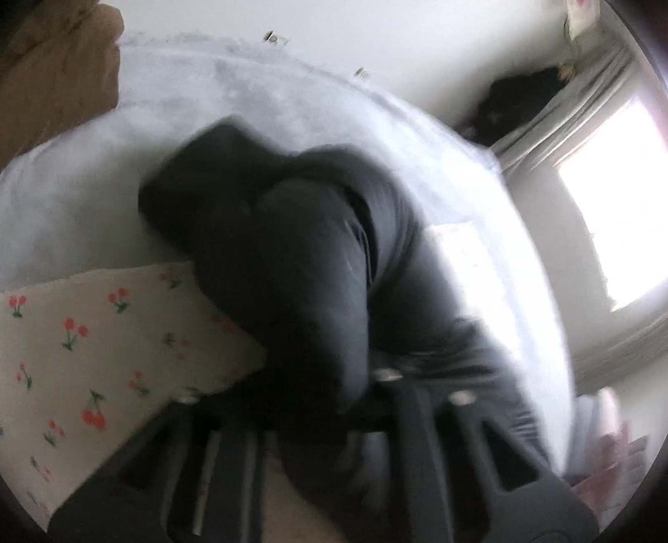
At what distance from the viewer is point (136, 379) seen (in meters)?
0.078

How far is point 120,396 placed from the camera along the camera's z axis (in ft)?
0.230

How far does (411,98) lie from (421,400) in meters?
1.606

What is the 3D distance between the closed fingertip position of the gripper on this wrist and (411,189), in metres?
0.220

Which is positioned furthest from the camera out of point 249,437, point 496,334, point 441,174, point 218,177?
point 441,174

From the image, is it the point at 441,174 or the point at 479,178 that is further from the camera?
the point at 479,178

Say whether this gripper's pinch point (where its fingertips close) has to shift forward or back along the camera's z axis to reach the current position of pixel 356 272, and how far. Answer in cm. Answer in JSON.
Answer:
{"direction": "back", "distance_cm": 4.1}

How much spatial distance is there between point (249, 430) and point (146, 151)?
0.150 metres

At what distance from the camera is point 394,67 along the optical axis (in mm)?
952

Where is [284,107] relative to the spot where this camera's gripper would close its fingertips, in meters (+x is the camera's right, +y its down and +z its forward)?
(-0.038, -0.183, 0.076)

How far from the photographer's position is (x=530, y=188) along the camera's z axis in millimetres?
1482

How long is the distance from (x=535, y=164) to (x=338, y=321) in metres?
2.114

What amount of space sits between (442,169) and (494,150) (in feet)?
5.015

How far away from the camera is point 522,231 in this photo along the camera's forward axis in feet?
2.573

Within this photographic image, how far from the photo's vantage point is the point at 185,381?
91mm

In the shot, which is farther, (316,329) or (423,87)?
(423,87)

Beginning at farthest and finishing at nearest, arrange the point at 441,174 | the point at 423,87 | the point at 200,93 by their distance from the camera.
the point at 423,87 → the point at 441,174 → the point at 200,93

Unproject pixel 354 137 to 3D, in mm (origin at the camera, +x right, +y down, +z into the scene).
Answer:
(33, -143, 258)

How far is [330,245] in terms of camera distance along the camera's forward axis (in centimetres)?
8.5

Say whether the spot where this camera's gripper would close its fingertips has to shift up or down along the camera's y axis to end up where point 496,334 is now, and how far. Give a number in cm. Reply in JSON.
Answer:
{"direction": "down", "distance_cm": 5.5}

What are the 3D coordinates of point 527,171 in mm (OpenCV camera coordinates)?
(1507, -709, 1374)

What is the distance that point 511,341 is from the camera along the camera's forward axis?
30.9cm

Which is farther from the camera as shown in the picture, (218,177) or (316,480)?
(218,177)

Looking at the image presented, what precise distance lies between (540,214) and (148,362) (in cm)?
231.4

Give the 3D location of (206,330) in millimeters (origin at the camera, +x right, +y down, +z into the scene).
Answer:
(-54, 29, 106)

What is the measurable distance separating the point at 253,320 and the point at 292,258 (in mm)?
27

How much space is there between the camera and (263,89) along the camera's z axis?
203mm
